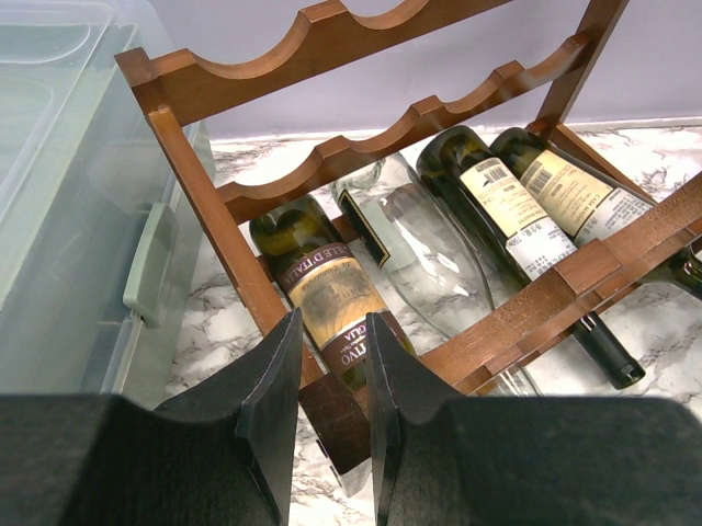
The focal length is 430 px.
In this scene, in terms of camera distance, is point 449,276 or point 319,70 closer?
point 319,70

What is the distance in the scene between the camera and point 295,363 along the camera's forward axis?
0.119 metres

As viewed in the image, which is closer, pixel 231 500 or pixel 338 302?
pixel 231 500

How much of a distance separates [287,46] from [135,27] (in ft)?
0.585

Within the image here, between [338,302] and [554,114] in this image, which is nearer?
[338,302]

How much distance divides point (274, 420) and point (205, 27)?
0.466m

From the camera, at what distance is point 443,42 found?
47.9cm

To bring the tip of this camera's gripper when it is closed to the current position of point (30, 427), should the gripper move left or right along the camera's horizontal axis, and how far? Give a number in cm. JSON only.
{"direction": "left", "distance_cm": 1.8}

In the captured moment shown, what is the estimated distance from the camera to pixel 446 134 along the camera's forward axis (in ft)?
1.463

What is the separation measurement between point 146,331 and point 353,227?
206 millimetres

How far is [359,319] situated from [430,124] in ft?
0.617

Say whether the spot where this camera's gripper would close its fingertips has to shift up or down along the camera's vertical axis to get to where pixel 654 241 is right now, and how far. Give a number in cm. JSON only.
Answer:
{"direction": "up", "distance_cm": 3.1}

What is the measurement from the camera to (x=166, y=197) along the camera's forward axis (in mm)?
365

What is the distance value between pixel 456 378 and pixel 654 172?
53.1cm

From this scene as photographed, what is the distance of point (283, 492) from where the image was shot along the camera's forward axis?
10.4cm

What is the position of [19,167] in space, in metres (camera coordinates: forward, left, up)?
(0.261, 0.206, 0.062)

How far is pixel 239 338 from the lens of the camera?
1.397 ft

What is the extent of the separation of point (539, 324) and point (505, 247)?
0.812 ft

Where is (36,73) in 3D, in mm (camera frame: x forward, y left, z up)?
(303, 226, 139)

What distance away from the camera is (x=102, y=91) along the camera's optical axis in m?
0.302

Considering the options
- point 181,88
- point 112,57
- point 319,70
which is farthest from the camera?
point 112,57

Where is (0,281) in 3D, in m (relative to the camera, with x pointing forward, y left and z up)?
(0.224, 0.187, -0.007)

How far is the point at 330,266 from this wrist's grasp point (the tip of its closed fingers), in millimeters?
219

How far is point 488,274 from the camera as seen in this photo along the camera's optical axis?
43.9 centimetres

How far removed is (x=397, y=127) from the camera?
38.1cm

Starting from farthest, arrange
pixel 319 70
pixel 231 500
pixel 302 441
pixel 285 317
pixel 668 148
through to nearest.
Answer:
pixel 668 148
pixel 302 441
pixel 319 70
pixel 285 317
pixel 231 500

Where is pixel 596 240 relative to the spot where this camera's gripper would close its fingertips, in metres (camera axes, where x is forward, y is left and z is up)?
(0.022, -0.104, 0.030)
